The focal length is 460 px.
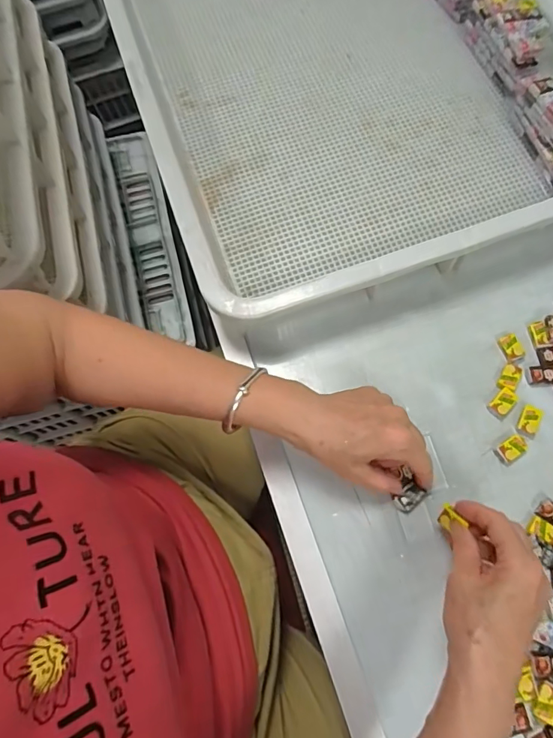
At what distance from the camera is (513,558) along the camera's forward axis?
0.996 ft

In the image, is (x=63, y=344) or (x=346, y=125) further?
(x=346, y=125)

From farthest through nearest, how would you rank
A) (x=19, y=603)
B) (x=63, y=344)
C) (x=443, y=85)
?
(x=443, y=85)
(x=63, y=344)
(x=19, y=603)

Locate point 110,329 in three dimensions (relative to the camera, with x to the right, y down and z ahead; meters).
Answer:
(-0.118, -0.029, 0.348)

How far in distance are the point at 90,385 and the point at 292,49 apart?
0.475m

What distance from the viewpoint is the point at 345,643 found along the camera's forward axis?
38.7 cm

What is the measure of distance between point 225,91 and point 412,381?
40.1cm

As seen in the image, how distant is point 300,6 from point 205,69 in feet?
0.508

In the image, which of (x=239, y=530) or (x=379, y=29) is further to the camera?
(x=379, y=29)

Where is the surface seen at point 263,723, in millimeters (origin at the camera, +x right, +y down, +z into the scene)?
(-8, 303, 409)

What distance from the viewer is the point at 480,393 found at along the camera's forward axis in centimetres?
43.3

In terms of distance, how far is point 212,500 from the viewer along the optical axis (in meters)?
0.474

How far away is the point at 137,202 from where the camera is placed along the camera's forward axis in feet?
2.698

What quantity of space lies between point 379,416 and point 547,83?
0.403 m

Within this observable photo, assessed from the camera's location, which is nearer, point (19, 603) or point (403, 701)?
point (19, 603)

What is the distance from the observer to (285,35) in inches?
22.10

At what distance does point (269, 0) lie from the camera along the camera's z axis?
1.964 ft

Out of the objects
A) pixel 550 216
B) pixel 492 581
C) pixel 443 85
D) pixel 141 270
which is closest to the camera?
pixel 492 581

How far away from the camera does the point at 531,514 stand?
390 mm

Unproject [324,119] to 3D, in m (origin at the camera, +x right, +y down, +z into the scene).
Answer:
(0.058, -0.289, 0.525)

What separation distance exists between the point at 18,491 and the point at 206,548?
0.639ft

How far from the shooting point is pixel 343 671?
0.381 meters

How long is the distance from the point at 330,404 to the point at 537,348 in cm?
22.9
